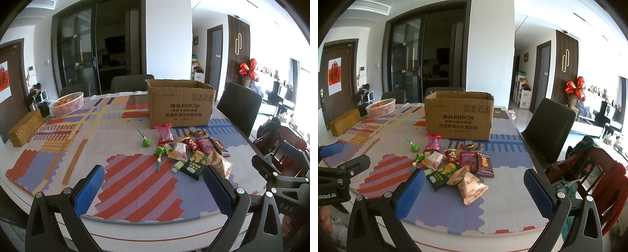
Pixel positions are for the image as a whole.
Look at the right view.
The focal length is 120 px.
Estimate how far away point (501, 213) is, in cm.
19.1
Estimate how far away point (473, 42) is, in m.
1.302
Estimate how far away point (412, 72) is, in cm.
163.6
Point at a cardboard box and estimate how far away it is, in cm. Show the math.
Position in the image: (458, 115)
Opposite edges: (424, 113), (492, 117)
Size in the image = √((492 - 424)² + (117 - 113)²) = 68 px
True size ≈ 22.2 cm
Distance from the camera = focal length × true size / size in the image = 120 × 22.2 / 68 = 39.2 cm
